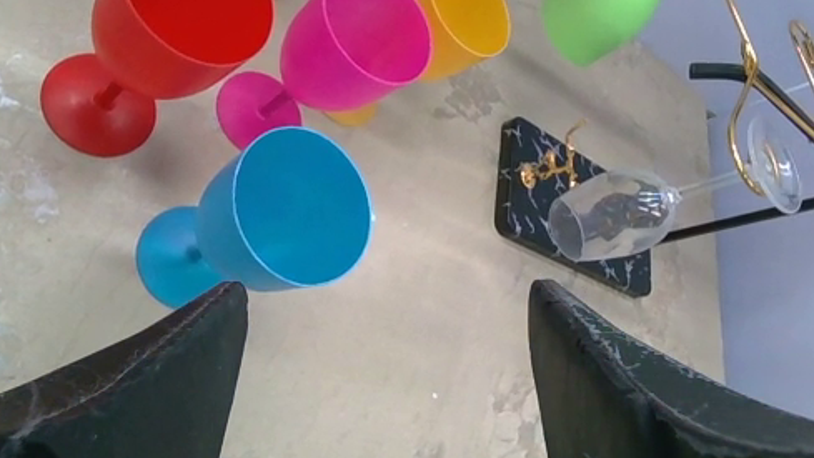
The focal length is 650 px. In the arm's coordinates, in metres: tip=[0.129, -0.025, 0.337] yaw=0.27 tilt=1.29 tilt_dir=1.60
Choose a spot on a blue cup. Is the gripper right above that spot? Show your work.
Blue cup: pixel (283, 220)
Where the gripper would land: (56, 381)
Gap right in the picture ≈ 0.092 m
Gap up in the picture ≈ 0.095 m
Picture right, in the arm's axes = (cos(yaw), sin(yaw)) = (cos(0.27), sin(0.27)) = (0.964, 0.267)
Picture up, in the arm's axes = (-sin(yaw), cos(yaw)) = (-0.267, 0.964)
Move = gap right × picture right + gap up × picture up = 0.092 × (0.964, 0.267) + 0.095 × (-0.267, 0.964) = (0.063, 0.116) m
Target = tip + move = (0.129, -0.025) + (0.063, 0.116) = (0.192, 0.091) m
Distance to move = √(0.063² + 0.116²) = 0.132 m
Lined up (within 0.02 m)? 0.132 ≥ 0.02, so no
